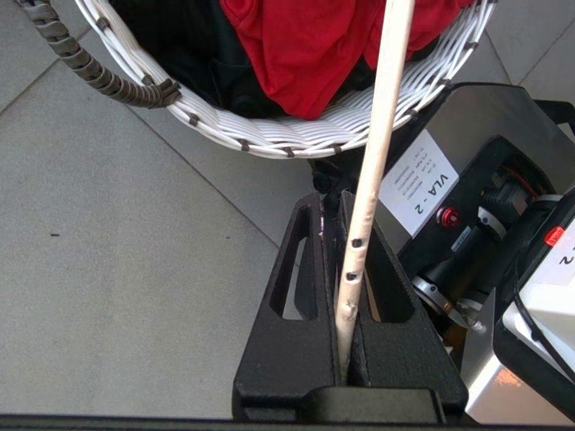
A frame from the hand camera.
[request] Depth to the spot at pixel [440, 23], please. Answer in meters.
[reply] 0.324 meters.
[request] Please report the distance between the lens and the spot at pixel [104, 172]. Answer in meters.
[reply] 0.562 meters.
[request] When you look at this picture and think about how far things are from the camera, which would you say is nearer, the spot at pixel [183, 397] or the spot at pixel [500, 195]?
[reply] The spot at pixel [500, 195].
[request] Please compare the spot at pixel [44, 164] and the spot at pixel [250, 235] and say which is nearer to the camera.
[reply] The spot at pixel [44, 164].
